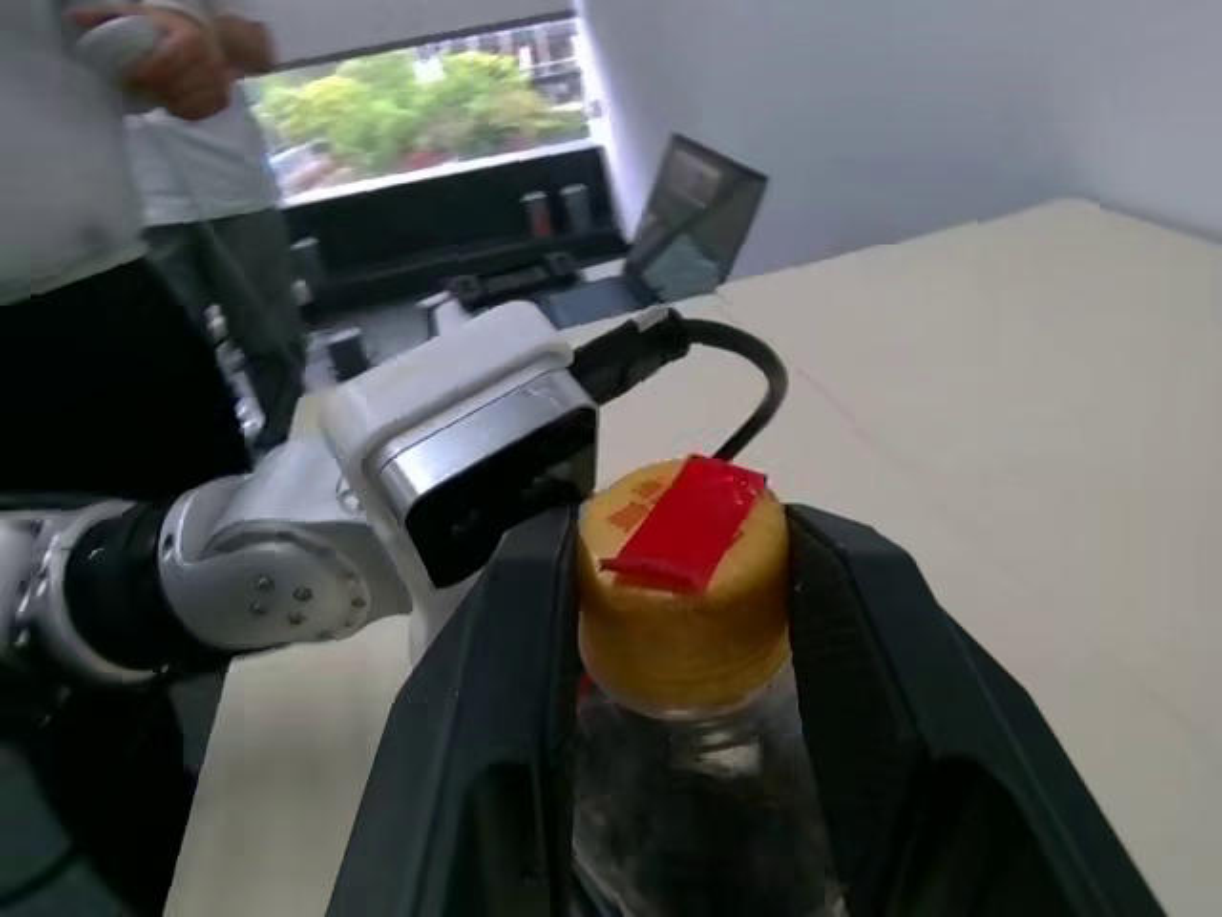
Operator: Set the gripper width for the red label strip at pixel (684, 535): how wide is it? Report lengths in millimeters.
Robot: 11 millimeters.
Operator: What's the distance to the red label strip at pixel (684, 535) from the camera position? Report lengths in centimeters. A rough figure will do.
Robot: 9 centimeters.
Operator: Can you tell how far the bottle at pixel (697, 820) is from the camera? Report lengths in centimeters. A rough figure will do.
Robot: 11 centimeters.
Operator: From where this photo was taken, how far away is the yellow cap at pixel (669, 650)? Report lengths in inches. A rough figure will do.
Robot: 3 inches.
